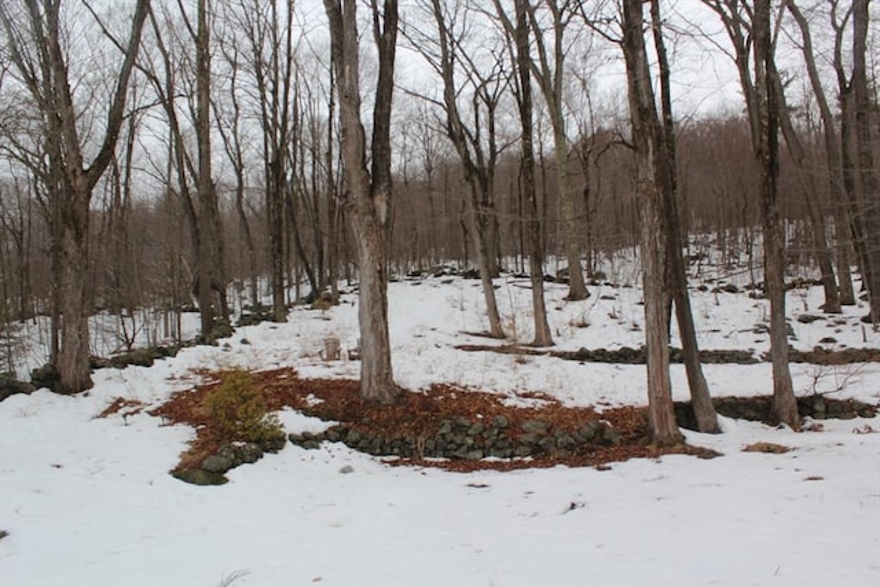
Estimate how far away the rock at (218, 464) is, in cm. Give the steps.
Opposite edges: (204, 459), (233, 466)
Actual span ≈ 31.8 cm
Span in pixels = √((233 - 204)² + (466 - 459)²) = 30 px
Focal length ≈ 540 px
Depth = focal length · actual span / span in pixels = 540 · 31.8 / 30 = 572.4 cm
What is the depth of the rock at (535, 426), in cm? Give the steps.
Opposite edges: (522, 425), (548, 428)
Actual span ≈ 36.1 cm
Span in pixels = √((548 - 522)² + (428 - 425)²) = 26 px
Depth = focal length · actual span / span in pixels = 540 · 36.1 / 26 = 749.8 cm
